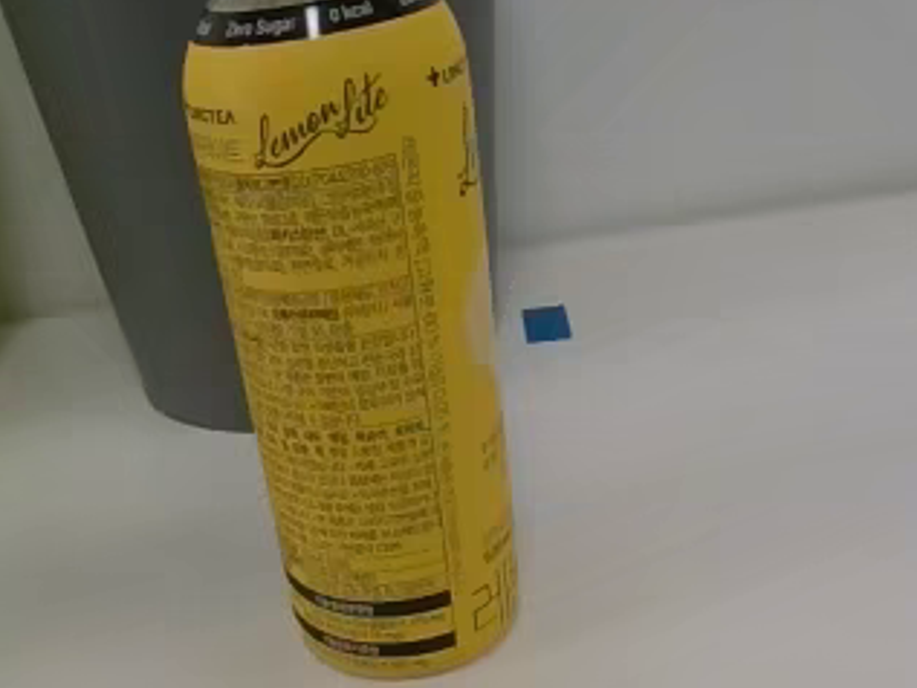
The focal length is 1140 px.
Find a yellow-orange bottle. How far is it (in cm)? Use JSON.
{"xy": [331, 119], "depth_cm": 22.8}
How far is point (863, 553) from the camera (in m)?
0.319
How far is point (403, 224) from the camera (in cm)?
24.0
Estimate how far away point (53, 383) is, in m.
0.529
